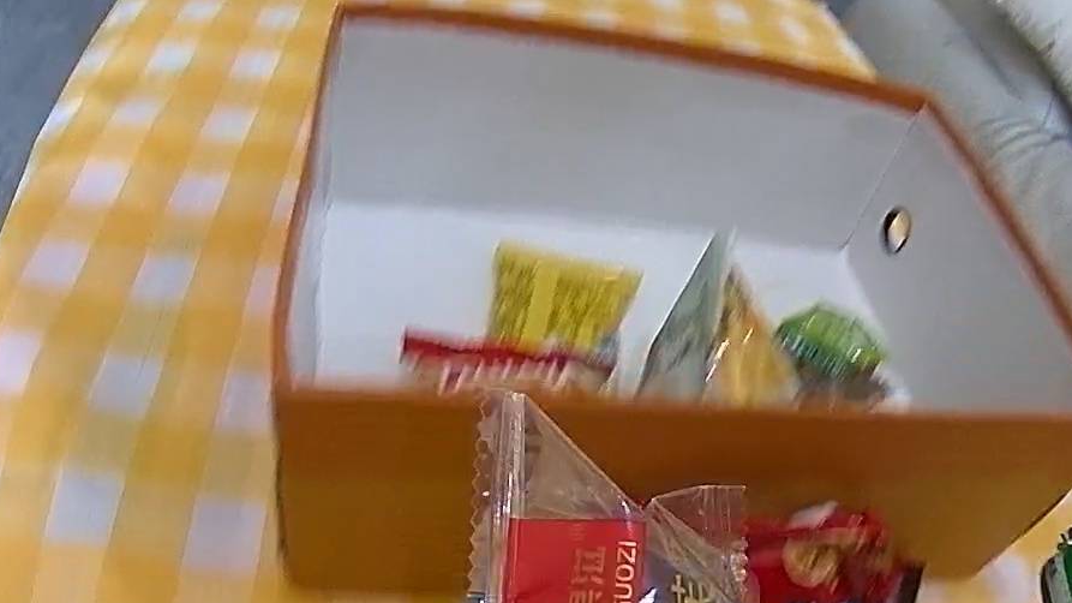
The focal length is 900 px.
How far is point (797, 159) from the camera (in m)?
0.443
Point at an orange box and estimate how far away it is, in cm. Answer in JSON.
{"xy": [462, 132], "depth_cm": 40.2}
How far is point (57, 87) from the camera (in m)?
1.038
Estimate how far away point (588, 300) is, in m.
0.407
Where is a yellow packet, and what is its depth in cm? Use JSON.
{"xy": [549, 300], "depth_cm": 39.8}
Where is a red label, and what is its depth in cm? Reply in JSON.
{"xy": [576, 577], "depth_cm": 13.1}
